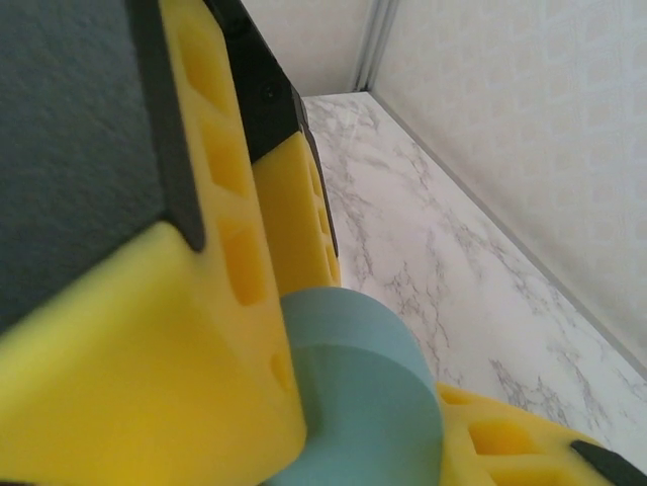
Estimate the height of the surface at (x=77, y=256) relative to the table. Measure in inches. Approximately 13.7 in
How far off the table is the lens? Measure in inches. Approximately 14.8 in
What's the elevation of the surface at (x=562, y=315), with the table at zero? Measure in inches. Approximately 0.0 in
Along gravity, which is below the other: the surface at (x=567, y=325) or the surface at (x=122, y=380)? The surface at (x=567, y=325)
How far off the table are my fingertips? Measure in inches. Approximately 11.2 in
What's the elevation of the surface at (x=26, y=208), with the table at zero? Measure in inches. Approximately 13.8 in
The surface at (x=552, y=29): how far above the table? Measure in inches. Approximately 9.4 in
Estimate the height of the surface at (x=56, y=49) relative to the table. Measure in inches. Approximately 14.1 in
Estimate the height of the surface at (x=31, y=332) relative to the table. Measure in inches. Approximately 13.5 in
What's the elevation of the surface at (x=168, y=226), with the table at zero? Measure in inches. Approximately 13.8 in
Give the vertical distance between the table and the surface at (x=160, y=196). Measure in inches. Approximately 13.9 in
